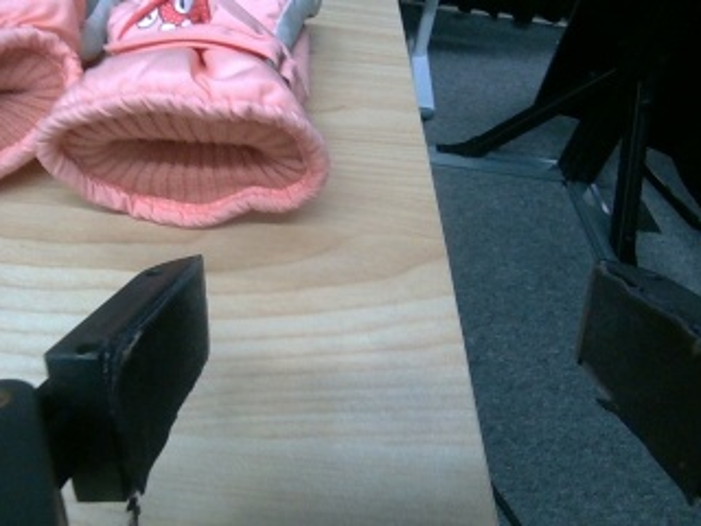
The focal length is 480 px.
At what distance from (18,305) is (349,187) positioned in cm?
13.3

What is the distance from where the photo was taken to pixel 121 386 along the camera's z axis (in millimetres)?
64

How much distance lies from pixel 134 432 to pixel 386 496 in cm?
8.5

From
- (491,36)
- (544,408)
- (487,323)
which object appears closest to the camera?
(544,408)

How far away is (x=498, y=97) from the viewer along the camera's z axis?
1.58 meters

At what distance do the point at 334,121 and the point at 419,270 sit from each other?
0.343ft

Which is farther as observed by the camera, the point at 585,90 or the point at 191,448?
the point at 585,90

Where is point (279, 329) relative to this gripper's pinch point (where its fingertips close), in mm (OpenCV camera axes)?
(-32, 16, 48)

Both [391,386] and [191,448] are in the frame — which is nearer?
[191,448]

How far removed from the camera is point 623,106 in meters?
1.13

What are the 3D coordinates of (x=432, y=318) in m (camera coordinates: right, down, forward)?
(0.030, 0.020, 0.173)

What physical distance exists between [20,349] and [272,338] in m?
0.08

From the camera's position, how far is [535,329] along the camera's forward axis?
96.5cm

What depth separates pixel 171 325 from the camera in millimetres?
79

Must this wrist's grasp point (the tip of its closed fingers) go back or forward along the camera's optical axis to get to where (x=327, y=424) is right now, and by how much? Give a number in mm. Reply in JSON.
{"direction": "forward", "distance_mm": 29}

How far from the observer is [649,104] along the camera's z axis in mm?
1065

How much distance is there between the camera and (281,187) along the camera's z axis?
0.597ft

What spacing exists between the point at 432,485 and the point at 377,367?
39 millimetres

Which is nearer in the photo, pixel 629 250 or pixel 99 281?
pixel 99 281

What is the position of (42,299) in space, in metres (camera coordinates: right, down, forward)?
(-0.102, 0.012, 0.156)

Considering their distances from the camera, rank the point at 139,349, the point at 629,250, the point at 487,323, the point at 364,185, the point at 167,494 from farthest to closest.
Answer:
the point at 629,250, the point at 487,323, the point at 364,185, the point at 167,494, the point at 139,349

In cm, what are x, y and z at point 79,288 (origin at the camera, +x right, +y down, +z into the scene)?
(-9.3, 0.9, 16.1)

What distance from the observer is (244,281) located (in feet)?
0.56

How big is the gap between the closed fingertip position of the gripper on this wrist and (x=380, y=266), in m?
0.07

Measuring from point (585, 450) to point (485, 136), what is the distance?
0.80 metres

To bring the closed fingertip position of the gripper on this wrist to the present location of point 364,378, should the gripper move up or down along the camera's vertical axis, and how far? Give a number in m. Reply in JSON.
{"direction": "down", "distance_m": 0.030}

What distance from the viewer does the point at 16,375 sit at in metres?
0.14
